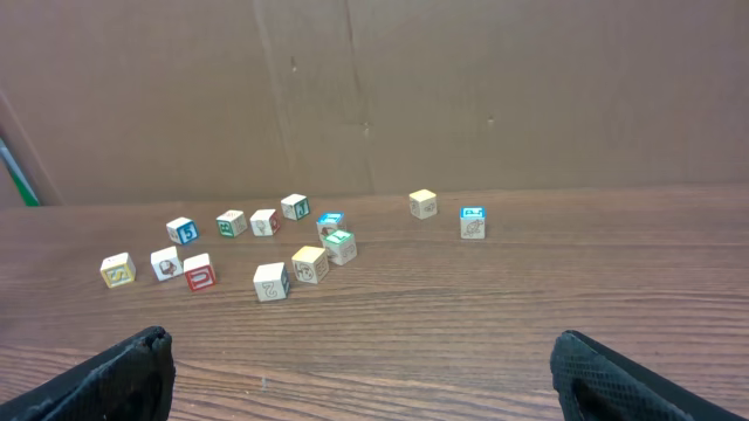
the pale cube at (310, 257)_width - 0.04 meters
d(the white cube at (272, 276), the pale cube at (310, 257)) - 0.05 meters
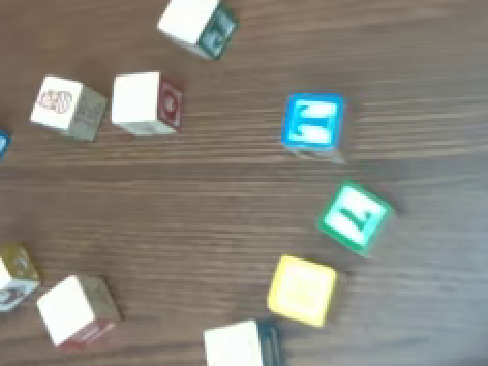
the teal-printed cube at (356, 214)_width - 0.03 meters
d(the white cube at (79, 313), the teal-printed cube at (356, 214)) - 0.17 meters
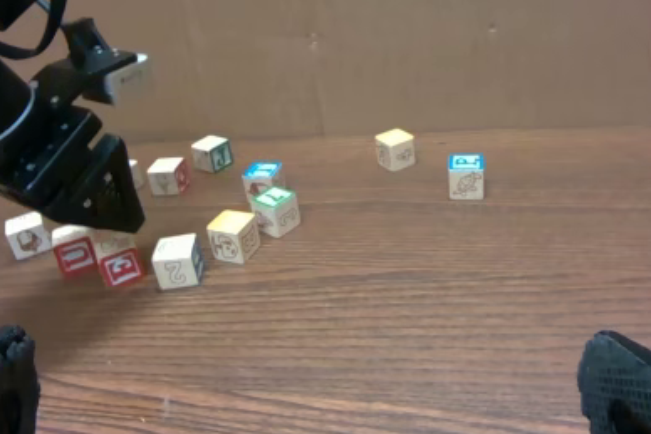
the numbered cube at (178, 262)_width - 0.04 meters
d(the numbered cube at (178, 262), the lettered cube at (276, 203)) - 0.10 meters
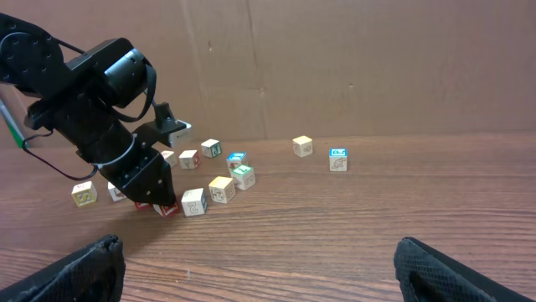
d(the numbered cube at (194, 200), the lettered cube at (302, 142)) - 0.24 meters
